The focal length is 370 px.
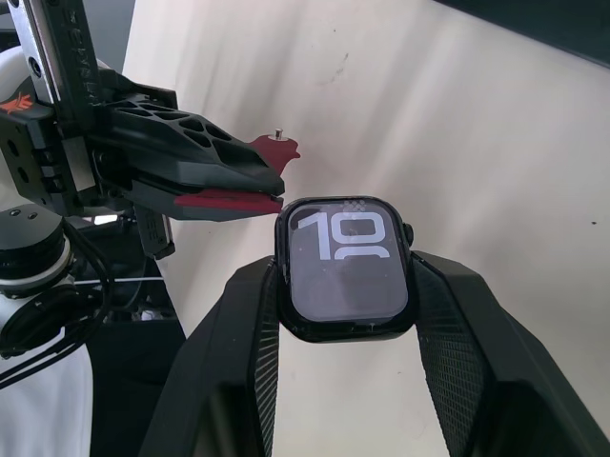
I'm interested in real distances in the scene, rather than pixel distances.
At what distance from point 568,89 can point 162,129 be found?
0.116 metres

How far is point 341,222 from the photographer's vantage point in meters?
0.101

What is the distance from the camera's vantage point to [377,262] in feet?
0.306

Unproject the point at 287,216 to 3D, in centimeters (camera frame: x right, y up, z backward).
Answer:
(-0.5, 0.2, -10.2)

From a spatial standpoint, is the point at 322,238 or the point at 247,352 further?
the point at 322,238

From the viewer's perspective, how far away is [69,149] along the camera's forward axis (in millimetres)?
126

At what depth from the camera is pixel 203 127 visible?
4.53 inches

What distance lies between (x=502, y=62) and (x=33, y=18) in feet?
0.477

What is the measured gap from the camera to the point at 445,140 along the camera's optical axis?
13.1 cm

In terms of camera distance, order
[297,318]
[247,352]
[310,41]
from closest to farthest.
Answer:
[247,352]
[297,318]
[310,41]

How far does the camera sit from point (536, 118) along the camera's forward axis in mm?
109

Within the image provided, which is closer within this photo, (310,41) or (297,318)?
(297,318)

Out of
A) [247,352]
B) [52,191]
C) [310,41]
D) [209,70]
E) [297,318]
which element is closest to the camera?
[247,352]

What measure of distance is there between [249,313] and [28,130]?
10.1 centimetres

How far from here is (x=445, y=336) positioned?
7.4 centimetres

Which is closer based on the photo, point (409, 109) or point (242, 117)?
point (409, 109)

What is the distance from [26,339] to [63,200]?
24.9 centimetres

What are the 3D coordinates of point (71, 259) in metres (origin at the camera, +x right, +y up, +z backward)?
(-0.197, -0.029, -0.313)

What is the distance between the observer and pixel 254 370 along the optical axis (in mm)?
59

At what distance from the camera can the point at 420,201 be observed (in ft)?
0.450

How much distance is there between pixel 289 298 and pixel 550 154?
8.4 centimetres

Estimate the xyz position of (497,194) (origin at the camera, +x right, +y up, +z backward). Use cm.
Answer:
(6.0, 1.0, -11.6)

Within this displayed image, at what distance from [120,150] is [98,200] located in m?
0.028
